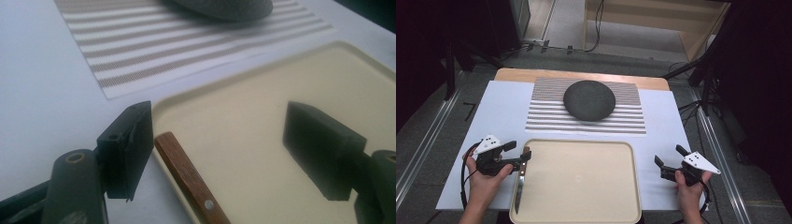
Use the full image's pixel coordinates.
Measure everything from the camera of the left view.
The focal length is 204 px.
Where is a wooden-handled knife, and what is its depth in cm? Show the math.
Location: (189, 179)
Edge pixels: (180, 188), (200, 175)
Apparent size = sqrt((200 - 180)^2 + (188 - 175)^2) = 24 px
Actual size: about 1.6 cm
Depth = focal length * actual size / apparent size = 204 * 1.6 / 24 = 13.6 cm
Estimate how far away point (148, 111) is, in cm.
9.3
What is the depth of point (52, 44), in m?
0.211
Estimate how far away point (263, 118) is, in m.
0.207
